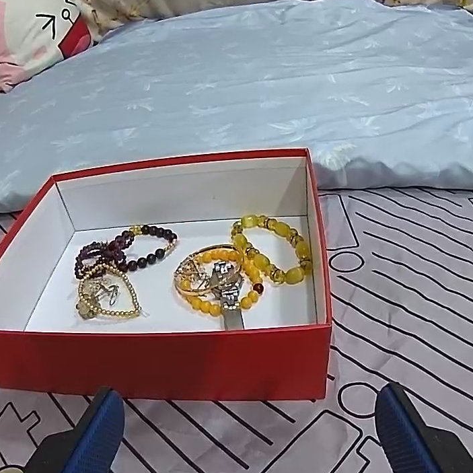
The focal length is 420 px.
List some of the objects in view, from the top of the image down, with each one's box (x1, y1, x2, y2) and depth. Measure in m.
- yellow bead bracelet: [231, 215, 312, 285]; 0.296 m
- gold bead bracelet: [76, 262, 141, 320]; 0.312 m

